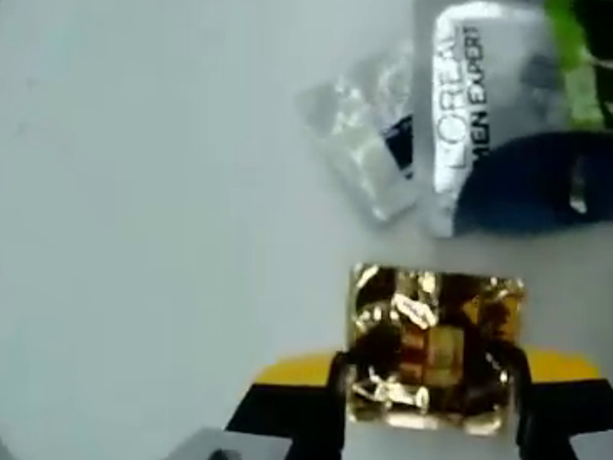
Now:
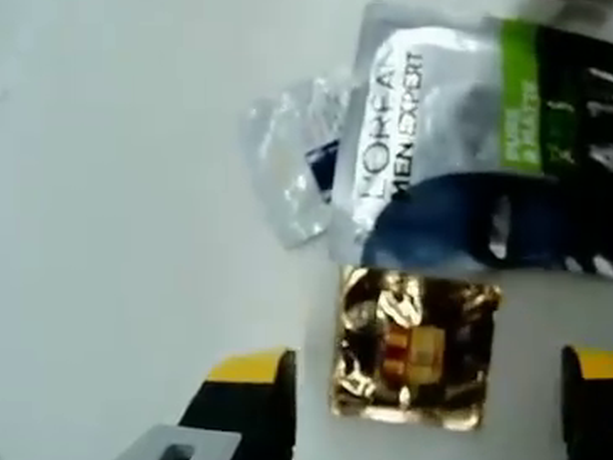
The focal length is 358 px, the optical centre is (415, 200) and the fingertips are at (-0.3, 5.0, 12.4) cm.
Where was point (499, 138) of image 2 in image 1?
[564, 100]
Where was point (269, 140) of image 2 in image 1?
[340, 121]
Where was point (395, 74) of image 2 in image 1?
[456, 48]
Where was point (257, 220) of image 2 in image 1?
[336, 204]
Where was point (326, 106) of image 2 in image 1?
[393, 84]
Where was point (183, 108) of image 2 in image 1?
[234, 102]
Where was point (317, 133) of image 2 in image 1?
[387, 111]
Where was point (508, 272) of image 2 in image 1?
[589, 226]
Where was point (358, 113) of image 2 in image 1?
[426, 88]
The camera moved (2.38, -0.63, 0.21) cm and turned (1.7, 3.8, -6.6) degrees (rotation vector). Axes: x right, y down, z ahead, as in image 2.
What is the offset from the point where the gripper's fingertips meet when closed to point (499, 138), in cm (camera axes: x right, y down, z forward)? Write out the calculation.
Match in image 1: (564, 100)
Lens distortion: too large to triangulate
Estimated depth ≈ 14.1 cm
Right of the camera = (x - centre x) × depth / focal length = (499 - 415) × 14.1 / 358 = 3.3 cm
Down from the camera = (y - centre y) × depth / focal length = (138 - 200) × 14.1 / 358 = -2.4 cm
Offset = (right, down, depth) - fingertips = (3.3, -2.4, 14.1) - (-0.3, 5.0, 12.4) = (3.6, -7.4, 1.7) cm
Between the fingers? no
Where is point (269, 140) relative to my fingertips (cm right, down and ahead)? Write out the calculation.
Match in image 1: (340, 121)
Lens distortion: too large to triangulate
Estimated depth ≈ 14.2 cm
Right of the camera ≈ -6.2 cm
Down from the camera ≈ -2.6 cm
Offset = (right, down, depth) - fingertips = (-6.2, -2.6, 14.2) - (-0.3, 5.0, 12.4) = (-5.9, -7.6, 1.8) cm
Between the fingers? no
